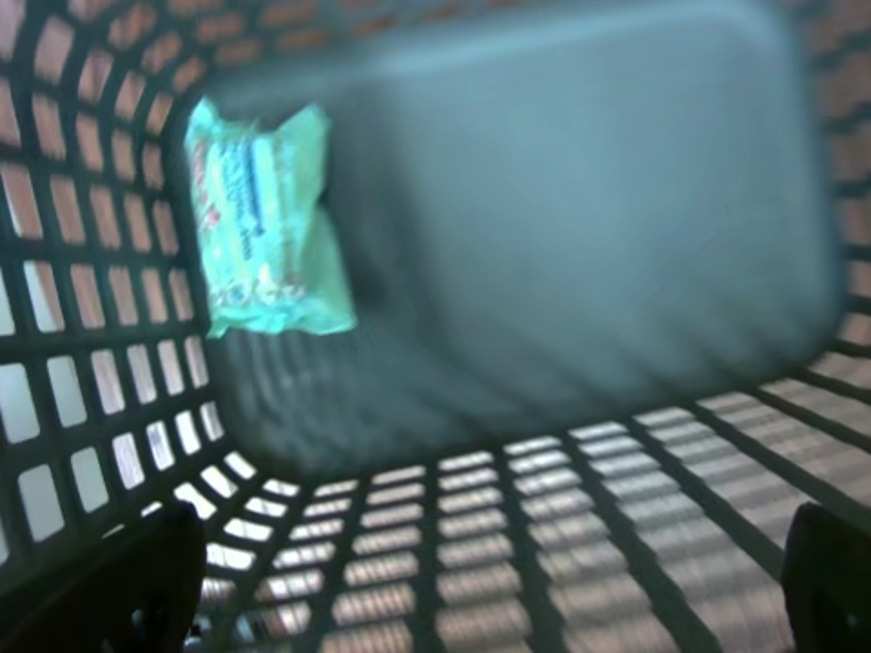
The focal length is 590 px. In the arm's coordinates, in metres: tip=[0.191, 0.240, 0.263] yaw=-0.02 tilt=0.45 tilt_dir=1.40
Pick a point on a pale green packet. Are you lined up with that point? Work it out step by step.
Pale green packet: at (273, 263)
Where the gripper would land: (453, 382)
Gap right in the picture ≈ -0.090 m
Gap up in the picture ≈ 0.062 m
Picture right, in the arm's axes = (cos(yaw), sin(yaw)) = (cos(-0.02), sin(-0.02)) = (1.000, -0.020)
Picture up, in the arm's axes = (-sin(yaw), cos(yaw)) = (0.020, 1.000)
Move = gap right × picture right + gap up × picture up = -0.090 × (1.000, -0.020) + 0.062 × (0.020, 1.000) = (-0.089, 0.064) m
Target = tip + move = (0.191, 0.240) + (-0.089, 0.064) = (0.102, 0.304) m
Distance to move = √((-0.089)² + 0.064²) = 0.110 m
Lined up (within 0.02 m)? 0.110 ≥ 0.02, so no
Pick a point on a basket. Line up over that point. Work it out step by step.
Basket: at (507, 472)
Where the gripper would land: (453, 382)
Gap right in the picture ≈ 0.026 m
Gap up in the picture ≈ -0.038 m
Picture right, in the arm's axes = (cos(yaw), sin(yaw)) = (cos(-0.02), sin(-0.02)) = (1.000, -0.020)
Picture up, in the arm's axes = (-sin(yaw), cos(yaw)) = (0.020, 1.000)
Move = gap right × picture right + gap up × picture up = 0.026 × (1.000, -0.020) + (-0.038) × (0.020, 1.000) = (0.025, -0.039) m
Target = tip + move = (0.191, 0.240) + (0.025, -0.039) = (0.216, 0.201) m
Distance to move = √(0.025² + (-0.039)²) = 0.046 m
Lined up to begin with (within 0.02 m)? 0.046 ≥ 0.02, so no
